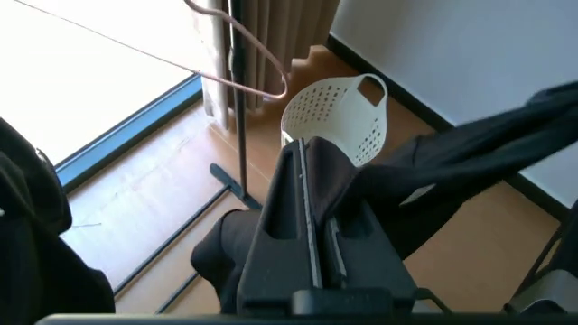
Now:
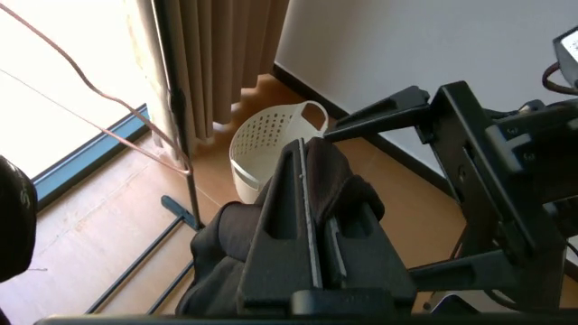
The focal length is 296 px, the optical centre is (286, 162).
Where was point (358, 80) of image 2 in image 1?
[422, 54]
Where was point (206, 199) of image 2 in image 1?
[253, 170]
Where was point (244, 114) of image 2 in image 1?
[296, 85]
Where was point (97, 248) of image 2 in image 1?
[150, 208]
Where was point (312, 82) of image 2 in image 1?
[367, 55]
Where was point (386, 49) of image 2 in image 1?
[460, 17]
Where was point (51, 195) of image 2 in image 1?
[113, 154]
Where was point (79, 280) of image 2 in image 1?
[134, 236]
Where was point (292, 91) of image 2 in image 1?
[346, 64]
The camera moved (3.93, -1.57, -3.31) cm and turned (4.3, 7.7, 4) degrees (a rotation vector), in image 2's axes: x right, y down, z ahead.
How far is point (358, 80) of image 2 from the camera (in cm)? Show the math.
Same point in image 1: (422, 54)
Lens distortion: small
Corrected for the turn = (422, 54) rotated by (-4.3, -7.7, -4) degrees = (367, 76)
Disparity in x = 367 − 358 = 9 px, too small to triangulate
Estimated depth ≈ 140.7 cm
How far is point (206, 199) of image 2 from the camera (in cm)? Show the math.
Same point in image 1: (253, 170)
Lens distortion: small
Corrected for the turn = (253, 170) rotated by (-4.3, -7.7, -4) degrees = (213, 197)
Disparity in x = 213 − 206 = 7 px, too small to triangulate
Estimated depth ≈ 130.0 cm
